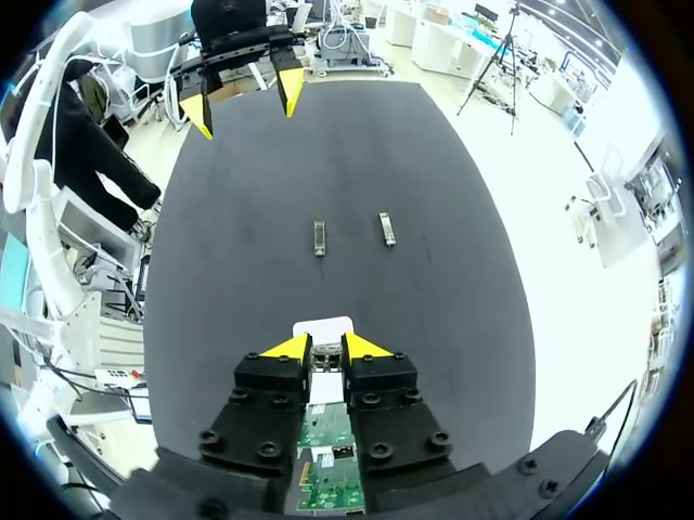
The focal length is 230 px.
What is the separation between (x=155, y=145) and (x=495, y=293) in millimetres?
2733

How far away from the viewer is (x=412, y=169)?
39.1 centimetres

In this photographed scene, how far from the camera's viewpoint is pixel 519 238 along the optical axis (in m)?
1.157

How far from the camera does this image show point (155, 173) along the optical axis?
4.805 ft

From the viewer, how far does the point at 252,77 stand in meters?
1.980

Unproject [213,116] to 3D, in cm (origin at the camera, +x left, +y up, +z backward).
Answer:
(33.7, 38.0, -49.2)

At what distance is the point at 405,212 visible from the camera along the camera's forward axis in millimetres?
356

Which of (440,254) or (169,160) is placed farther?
(169,160)

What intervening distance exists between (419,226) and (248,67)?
118.53 inches

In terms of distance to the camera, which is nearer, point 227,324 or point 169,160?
point 227,324

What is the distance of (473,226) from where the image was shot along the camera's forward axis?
0.343 m

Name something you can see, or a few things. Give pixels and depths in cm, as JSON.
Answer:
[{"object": "module", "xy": [326, 353], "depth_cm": 13.1}]

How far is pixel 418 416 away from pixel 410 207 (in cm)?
34.1

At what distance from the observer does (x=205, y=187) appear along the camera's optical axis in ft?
1.287

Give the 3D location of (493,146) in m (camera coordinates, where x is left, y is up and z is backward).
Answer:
(-1.399, 0.925, -1.483)

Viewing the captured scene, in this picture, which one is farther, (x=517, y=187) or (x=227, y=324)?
(x=517, y=187)

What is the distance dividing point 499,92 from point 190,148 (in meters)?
3.627

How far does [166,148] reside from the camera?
157.7cm
